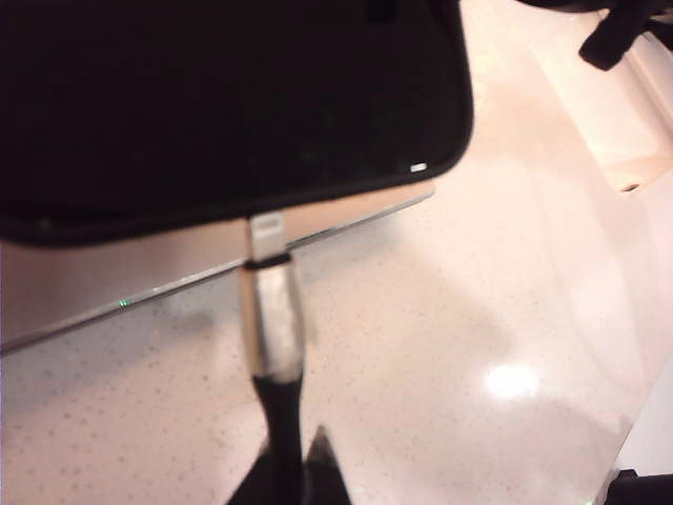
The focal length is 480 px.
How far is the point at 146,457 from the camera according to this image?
5.95 inches

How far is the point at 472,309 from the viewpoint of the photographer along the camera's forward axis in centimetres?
27.9

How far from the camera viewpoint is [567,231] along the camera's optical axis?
39.4 centimetres

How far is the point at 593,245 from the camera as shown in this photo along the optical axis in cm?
41.4

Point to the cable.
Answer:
[271,327]

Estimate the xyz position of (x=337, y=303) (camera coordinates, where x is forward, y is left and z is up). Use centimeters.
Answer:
(22.1, 0.4, -2.3)

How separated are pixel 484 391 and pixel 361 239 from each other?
10.6 cm

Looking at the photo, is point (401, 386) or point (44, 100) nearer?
point (44, 100)

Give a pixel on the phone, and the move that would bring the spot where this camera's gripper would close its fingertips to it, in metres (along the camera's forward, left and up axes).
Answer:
(222, 100), offset (-0.032, 0.007, 0.058)

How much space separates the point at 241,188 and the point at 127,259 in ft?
0.35

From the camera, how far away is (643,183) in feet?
1.95

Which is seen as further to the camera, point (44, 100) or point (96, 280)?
point (96, 280)

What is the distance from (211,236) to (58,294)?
0.05m

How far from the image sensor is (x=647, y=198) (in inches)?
21.93

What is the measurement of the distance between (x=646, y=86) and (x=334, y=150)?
90.4 centimetres

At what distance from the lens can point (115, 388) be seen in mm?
153

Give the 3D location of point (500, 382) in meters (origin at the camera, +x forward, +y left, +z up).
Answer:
(0.268, -0.086, -0.072)

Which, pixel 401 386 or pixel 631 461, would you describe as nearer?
pixel 401 386

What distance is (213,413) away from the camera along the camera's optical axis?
6.63 inches
